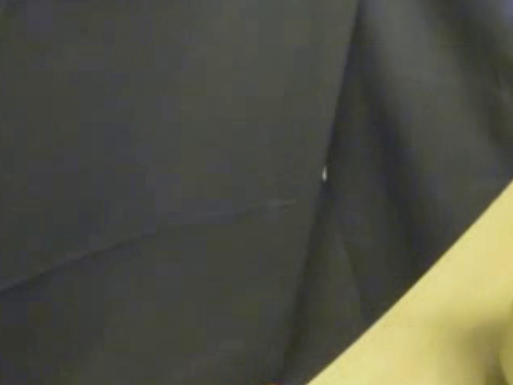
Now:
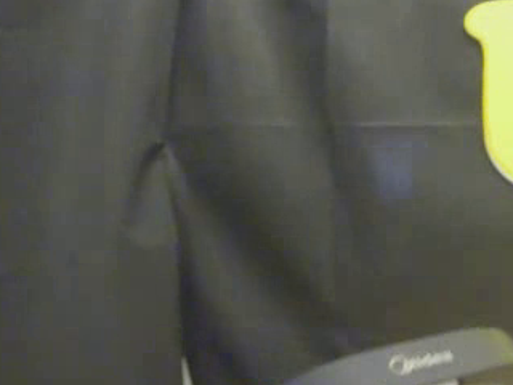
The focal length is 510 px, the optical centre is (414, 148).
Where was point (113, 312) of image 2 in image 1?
[283, 40]
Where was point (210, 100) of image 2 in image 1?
out of view
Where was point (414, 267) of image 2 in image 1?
out of view
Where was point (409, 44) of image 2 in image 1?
out of view
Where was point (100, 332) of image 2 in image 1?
[265, 59]
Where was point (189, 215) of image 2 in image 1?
out of view
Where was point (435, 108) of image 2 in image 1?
out of view
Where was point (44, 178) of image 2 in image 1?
out of view
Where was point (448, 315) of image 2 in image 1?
out of view
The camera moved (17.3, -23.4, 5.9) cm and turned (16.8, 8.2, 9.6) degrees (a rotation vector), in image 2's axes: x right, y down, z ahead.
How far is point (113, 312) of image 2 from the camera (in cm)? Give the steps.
Same point in image 1: (283, 40)
Lens distortion: too large to triangulate
Depth ≈ 71.6 cm
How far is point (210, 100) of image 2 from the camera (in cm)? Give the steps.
Same point in image 1: out of view, so can't triangulate
Depth ≈ 89.3 cm
